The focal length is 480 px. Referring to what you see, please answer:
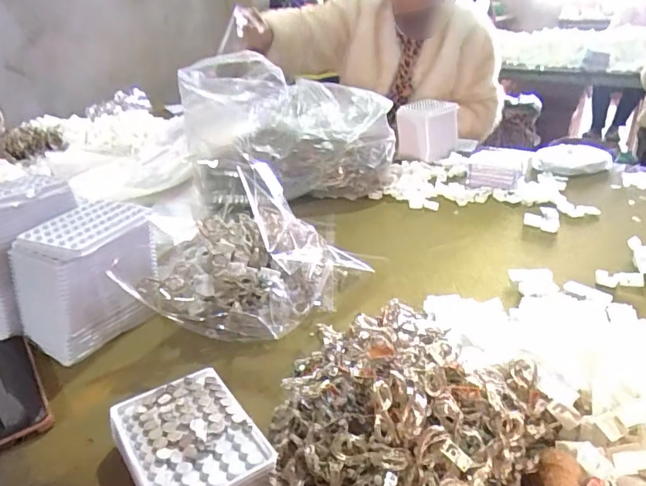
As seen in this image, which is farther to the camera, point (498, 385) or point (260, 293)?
point (260, 293)

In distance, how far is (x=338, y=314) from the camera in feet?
1.98

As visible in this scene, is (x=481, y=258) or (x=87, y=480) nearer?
(x=87, y=480)

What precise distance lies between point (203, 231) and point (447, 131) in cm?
73.8

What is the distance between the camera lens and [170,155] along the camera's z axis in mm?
1208

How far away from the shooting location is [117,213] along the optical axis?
58.2cm

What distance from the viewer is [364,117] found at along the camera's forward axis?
943 millimetres

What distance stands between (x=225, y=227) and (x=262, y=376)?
0.639ft

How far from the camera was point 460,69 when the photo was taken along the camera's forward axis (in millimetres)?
1305

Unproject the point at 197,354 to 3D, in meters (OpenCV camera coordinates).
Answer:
(-0.139, 0.123, 0.534)

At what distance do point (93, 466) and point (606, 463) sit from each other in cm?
41.6

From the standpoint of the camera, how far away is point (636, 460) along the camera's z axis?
1.191 ft

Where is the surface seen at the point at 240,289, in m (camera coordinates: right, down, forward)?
(-0.095, 0.053, 0.558)

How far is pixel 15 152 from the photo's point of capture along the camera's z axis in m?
1.20

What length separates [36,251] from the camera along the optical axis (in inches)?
19.86

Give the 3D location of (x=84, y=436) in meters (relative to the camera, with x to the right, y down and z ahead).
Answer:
(-0.220, 0.179, 0.445)

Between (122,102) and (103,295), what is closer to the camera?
(103,295)

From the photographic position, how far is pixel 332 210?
3.105 feet

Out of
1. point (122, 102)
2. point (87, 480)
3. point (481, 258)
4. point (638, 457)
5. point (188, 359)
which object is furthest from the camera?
point (122, 102)

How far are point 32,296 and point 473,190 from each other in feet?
2.49

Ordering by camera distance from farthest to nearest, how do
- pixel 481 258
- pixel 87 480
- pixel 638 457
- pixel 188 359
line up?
1. pixel 481 258
2. pixel 188 359
3. pixel 87 480
4. pixel 638 457

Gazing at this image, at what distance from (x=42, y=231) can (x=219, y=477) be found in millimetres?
345

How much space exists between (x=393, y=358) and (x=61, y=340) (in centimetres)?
36.4
